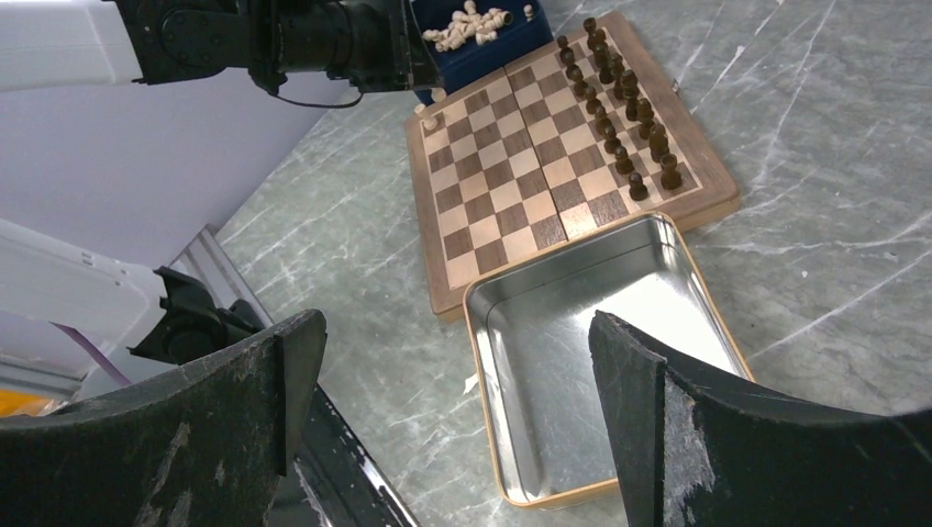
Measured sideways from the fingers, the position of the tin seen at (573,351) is 8.9 centimetres to the right.
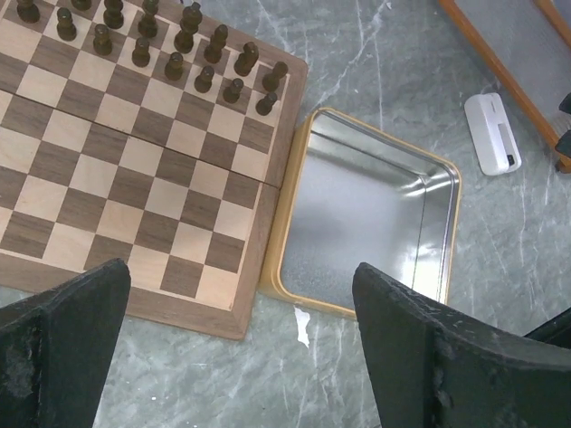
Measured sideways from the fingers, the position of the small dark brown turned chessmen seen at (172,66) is 6.8 centimetres to the left.
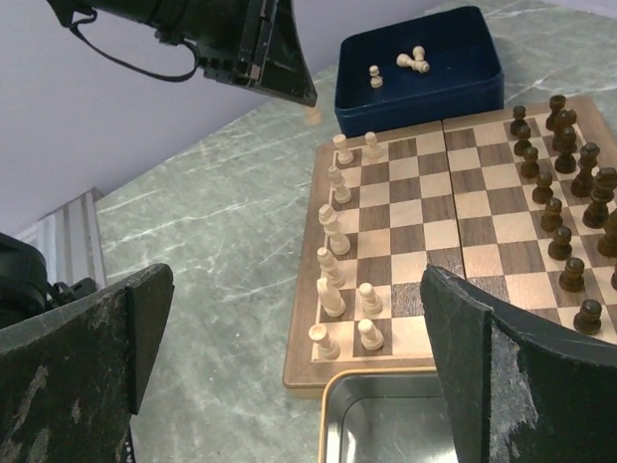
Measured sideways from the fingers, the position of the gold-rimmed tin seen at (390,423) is 6.2 centimetres to the right.
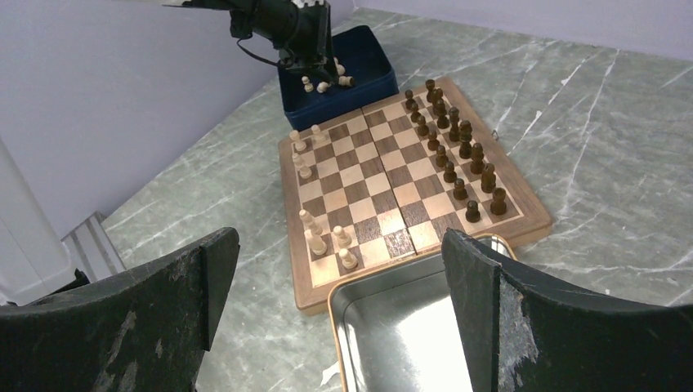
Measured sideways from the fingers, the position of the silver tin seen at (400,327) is 5.5 centimetres to the right.
